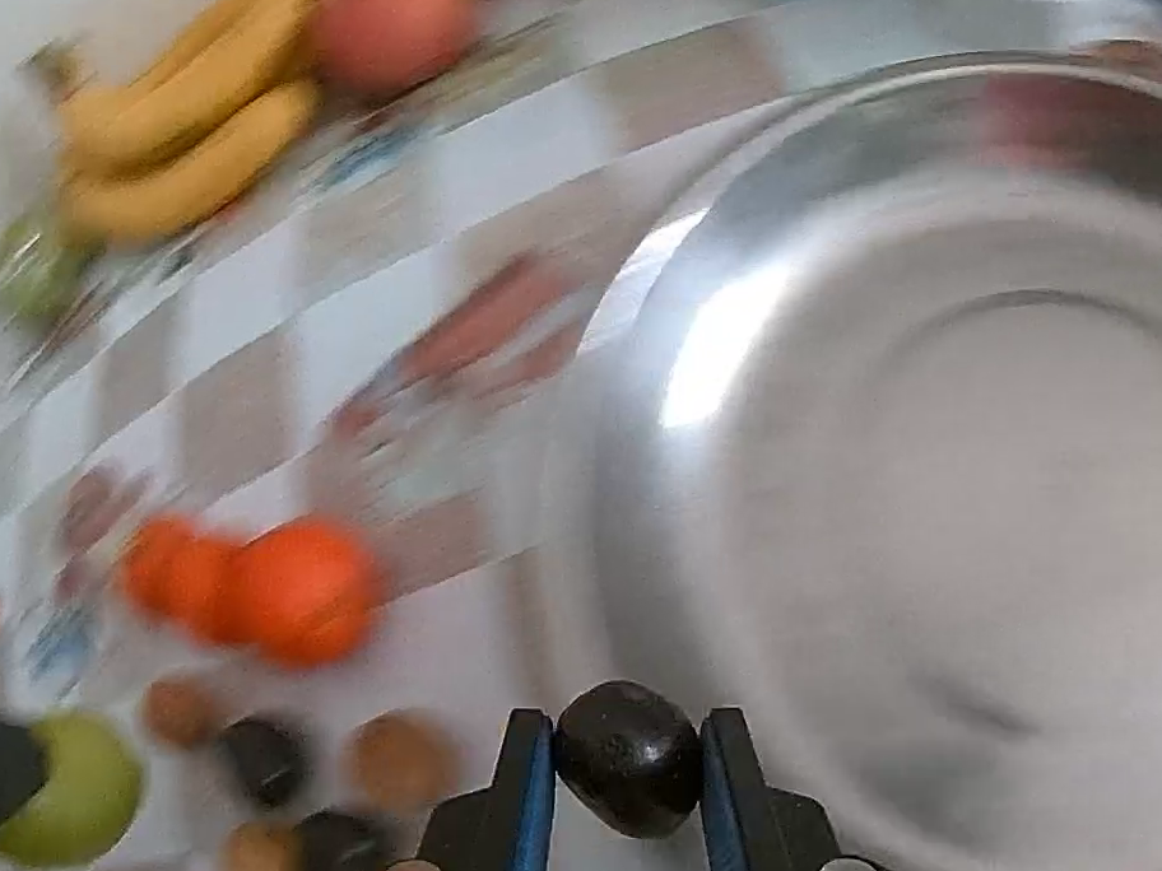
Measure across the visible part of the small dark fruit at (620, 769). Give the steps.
Actual size ≈ 2.2 cm
Opposite edges: (584, 806), (681, 709)
Size in the image = sqrt((681 - 584)^2 + (806 - 709)^2) = 137 px
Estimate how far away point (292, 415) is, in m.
0.251
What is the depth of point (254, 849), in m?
0.180
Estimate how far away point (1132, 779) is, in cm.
13.4
